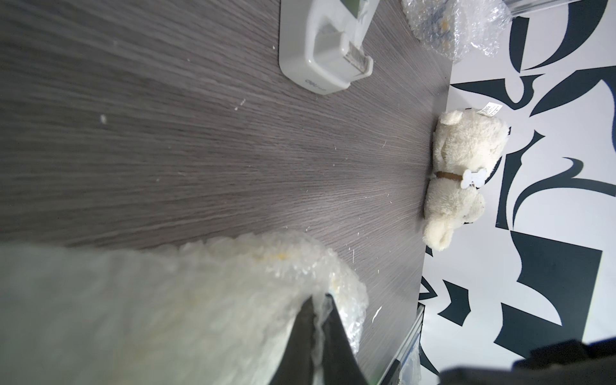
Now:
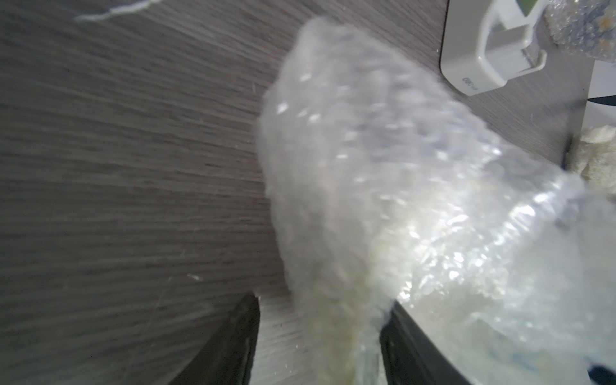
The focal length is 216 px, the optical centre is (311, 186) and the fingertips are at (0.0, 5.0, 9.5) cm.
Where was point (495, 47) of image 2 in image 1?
[321, 51]
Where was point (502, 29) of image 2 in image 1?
[332, 31]
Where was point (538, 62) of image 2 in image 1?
[366, 68]
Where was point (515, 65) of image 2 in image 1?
[347, 70]
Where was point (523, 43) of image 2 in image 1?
[341, 51]
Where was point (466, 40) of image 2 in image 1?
[296, 41]
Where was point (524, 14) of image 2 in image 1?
[354, 16]
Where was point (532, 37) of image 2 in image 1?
[349, 44]
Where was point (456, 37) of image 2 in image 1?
[288, 36]
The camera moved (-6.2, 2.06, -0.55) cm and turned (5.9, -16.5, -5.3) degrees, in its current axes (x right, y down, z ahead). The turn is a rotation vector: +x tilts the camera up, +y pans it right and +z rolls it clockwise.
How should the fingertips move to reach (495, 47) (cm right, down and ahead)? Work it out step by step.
Same point in image 1: (321, 51)
Lens distortion: small
With the camera's turn undone = (321, 51) rotated by (-5.9, 16.5, 5.3) degrees = (395, 77)
Shift in x = 395 - 495 = -100 px
Pixels from centre = 395 - 311 = 84 px
Depth = (focal length × move right - pixels from centre × move ahead) / shift = (216 × (-6.2) - 84 × (-0.55)) / (-100) = (-1339.2 - (-46.2)) / (-100) = -1293 / (-100) = 12.9 cm
Right of the camera ≈ 11.0 cm
Down from the camera ≈ -7.8 cm
Offset = (right, down, depth) - fingertips = (11.0, -7.8, 12.9) - (0.0, 5.0, 9.5) = (11.0, -12.8, 3.4) cm
Would the fingertips close on that exact spot? no
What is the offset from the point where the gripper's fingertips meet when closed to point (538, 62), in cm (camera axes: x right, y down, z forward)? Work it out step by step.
Same point in image 1: (366, 68)
Lens distortion: small
With the camera's turn undone = (366, 68) rotated by (-5.9, 16.5, 5.3) degrees = (446, 91)
Shift in x = 446 - 538 = -92 px
Pixels from centre = 446 - 311 = 135 px
Depth = (focal length × move right - pixels from centre × move ahead) / shift = (216 × (-6.2) - 135 × (-0.55)) / (-92) = (-1339.2 - (-74.25)) / (-92) = -1264.95 / (-92) = 13.7 cm
Right of the camera ≈ 14.5 cm
Down from the camera ≈ -7.4 cm
Offset = (right, down, depth) - fingertips = (14.5, -7.4, 13.7) - (0.0, 5.0, 9.5) = (14.5, -12.4, 4.2) cm
Would the fingertips close on that exact spot? no
